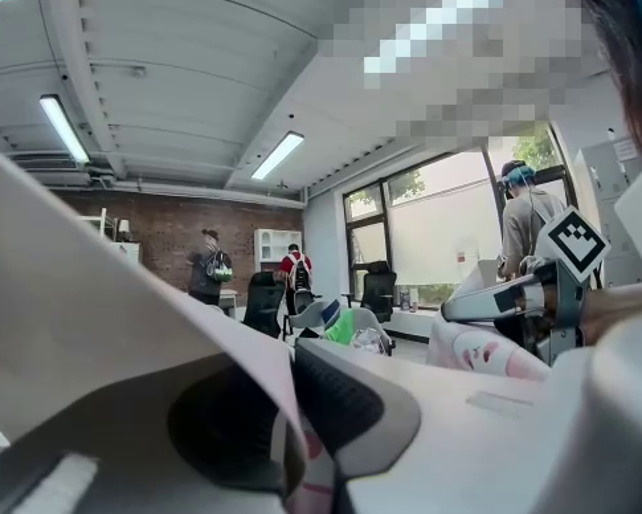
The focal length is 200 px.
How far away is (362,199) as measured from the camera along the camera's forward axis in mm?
3671

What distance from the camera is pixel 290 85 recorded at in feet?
4.53

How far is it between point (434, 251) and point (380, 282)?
95.2 cm

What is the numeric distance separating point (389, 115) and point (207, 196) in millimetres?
3148

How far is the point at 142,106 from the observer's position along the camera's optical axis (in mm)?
1236

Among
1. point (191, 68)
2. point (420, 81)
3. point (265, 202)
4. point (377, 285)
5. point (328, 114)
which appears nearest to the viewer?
point (191, 68)

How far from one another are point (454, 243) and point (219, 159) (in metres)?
3.67

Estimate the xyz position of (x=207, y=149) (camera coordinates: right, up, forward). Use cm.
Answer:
(-157.3, 154.3, 229.6)

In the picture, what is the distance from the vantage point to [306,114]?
1.99 metres

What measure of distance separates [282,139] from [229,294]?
2437 millimetres

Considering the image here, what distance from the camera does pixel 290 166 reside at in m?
3.17

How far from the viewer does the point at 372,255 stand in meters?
3.59

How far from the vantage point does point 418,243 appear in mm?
2992

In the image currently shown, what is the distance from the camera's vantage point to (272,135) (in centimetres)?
229.1

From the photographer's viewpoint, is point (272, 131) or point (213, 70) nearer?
point (213, 70)

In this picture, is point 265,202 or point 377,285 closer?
point 377,285

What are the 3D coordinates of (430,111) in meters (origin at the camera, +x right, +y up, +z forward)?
(1.423, 1.735, 2.020)

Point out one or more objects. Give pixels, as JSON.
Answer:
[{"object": "cloth", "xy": [58, 268]}]
